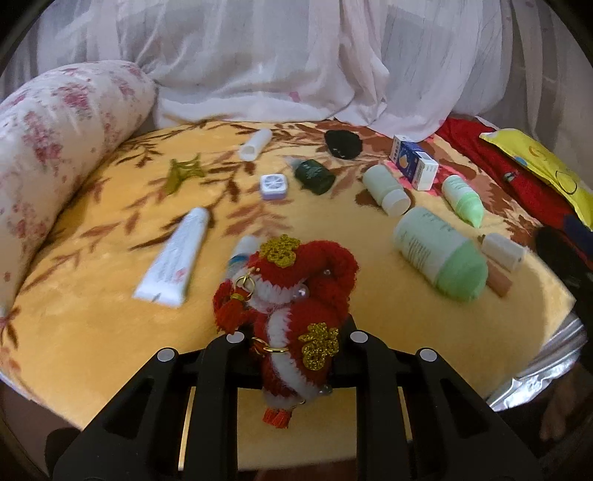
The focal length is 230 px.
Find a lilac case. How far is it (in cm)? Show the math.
Location: (273, 185)
Edges: (259, 187), (287, 187)
Apparent span = 287 - 259 = 28 px
Actual span: about 3.4 cm
Distance from the camera = focal length * actual span / apparent span = 230 * 3.4 / 28 = 27.9 cm
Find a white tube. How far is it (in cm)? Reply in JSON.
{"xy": [174, 257], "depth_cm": 15.8}
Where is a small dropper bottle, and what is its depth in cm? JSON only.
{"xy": [240, 254], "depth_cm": 15.8}
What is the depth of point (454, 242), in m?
0.135
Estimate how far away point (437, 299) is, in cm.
14.1
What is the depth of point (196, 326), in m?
0.126
